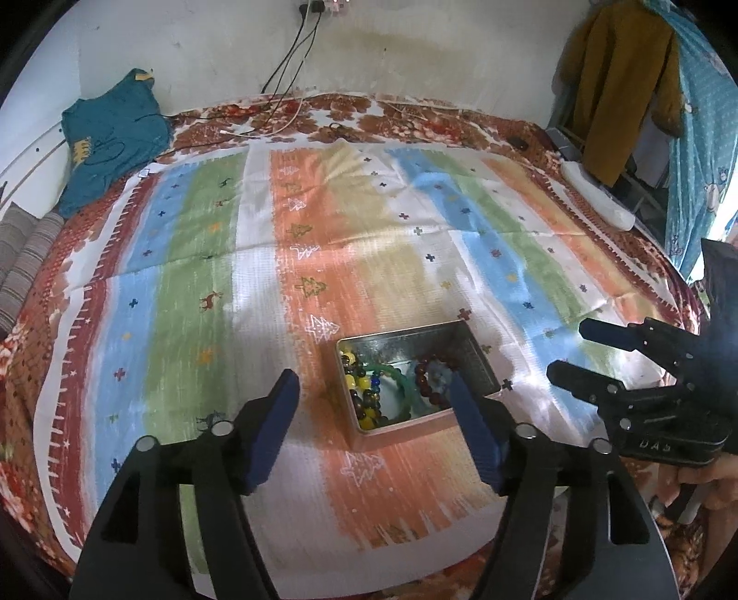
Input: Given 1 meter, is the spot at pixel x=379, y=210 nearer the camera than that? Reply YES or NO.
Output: YES
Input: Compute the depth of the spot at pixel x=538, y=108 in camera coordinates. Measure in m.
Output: It's about 0.97 meters away.
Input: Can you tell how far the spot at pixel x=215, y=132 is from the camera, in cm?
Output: Close to 64 centimeters.
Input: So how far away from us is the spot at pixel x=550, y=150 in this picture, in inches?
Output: It's roughly 37 inches from the lens.
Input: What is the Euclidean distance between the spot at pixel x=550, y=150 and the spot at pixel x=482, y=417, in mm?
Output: I get 1338 millimeters.
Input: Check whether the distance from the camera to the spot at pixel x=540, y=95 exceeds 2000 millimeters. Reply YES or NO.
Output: NO
